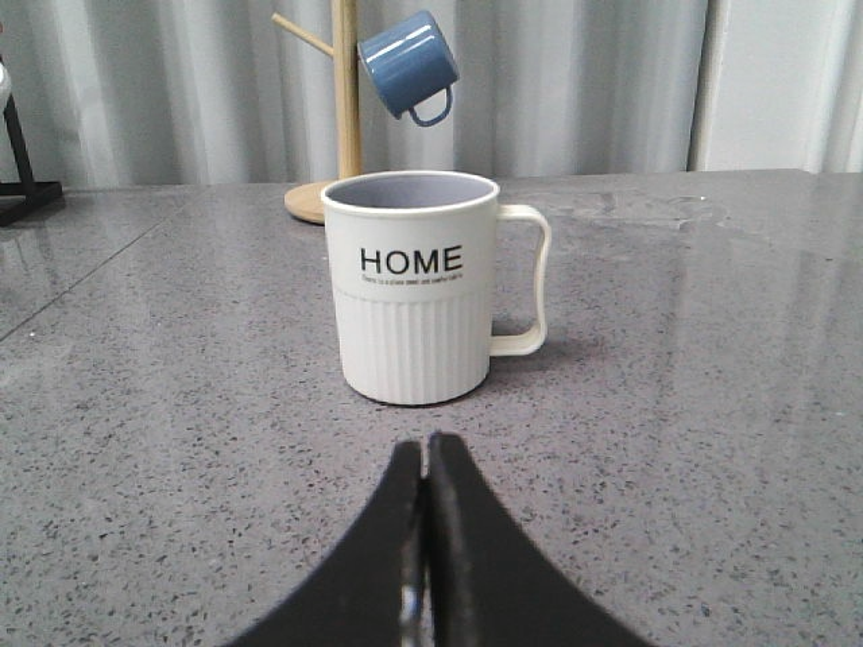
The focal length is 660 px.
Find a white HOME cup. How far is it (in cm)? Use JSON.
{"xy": [411, 286], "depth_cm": 28.7}
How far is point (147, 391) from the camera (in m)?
0.331
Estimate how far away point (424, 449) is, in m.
0.270
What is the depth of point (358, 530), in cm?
8.3
